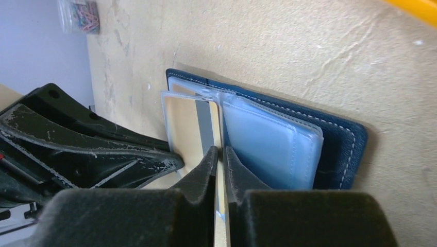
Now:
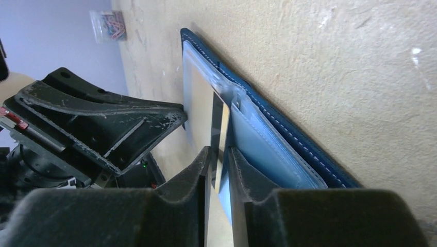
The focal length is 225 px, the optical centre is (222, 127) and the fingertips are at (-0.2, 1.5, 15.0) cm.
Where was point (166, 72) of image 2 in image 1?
[152, 86]
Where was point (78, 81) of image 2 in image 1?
[67, 102]
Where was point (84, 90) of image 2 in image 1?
[73, 115]
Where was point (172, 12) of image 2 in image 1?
[171, 34]
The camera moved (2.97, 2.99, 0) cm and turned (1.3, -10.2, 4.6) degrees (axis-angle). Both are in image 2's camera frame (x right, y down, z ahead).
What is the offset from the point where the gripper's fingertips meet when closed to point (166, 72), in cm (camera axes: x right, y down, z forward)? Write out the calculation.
Match in image 1: (152, 86)
Lens distortion: small
With the camera's turn undone = (152, 86) rotated by (-1.3, 10.2, -4.6) degrees = (191, 97)
Disparity in x = 191 − 166 = 25 px
Pixels from centre = 191 − 222 = -31 px
Depth = (focal length × move right − pixels from centre × move ahead) ÷ disparity = (225 × 2.97 − (-31) × 0) ÷ 25 = (668.25 − 0) ÷ 25 = 668.25 ÷ 25 = 26.7 cm
Right of the camera = (x − centre x) × depth ÷ focal length = (166 − 222) × 26.7 ÷ 225 = -6.6 cm
Down from the camera = (y − centre y) × depth ÷ focal length = (72 − 127) × 26.7 ÷ 225 = -6.5 cm
Offset = (right, down, depth) − fingertips = (-6.6, -6.5, 26.7) − (-0.2, 1.5, 15.0) = (-6.4, -8.0, 11.7) cm
Between the fingers? no
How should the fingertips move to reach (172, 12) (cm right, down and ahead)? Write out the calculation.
Match in image 1: (171, 34)
Lens distortion: small
With the camera's turn undone = (171, 34) rotated by (-1.3, 10.2, -4.6) degrees = (205, 45)
Disparity in x = 205 − 172 = 33 px
Pixels from centre = 205 − 222 = -17 px
Depth = (focal length × move right − pixels from centre × move ahead) ÷ disparity = (225 × 2.97 − (-17) × 0) ÷ 33 = (668.25 − 0) ÷ 33 = 668.25 ÷ 33 = 20.2 cm
Right of the camera ≈ -4.5 cm
Down from the camera ≈ -10.5 cm
Offset = (right, down, depth) − fingertips = (-4.5, -10.5, 20.2) − (-0.2, 1.5, 15.0) = (-4.3, -12.0, 5.2) cm
Between the fingers? no
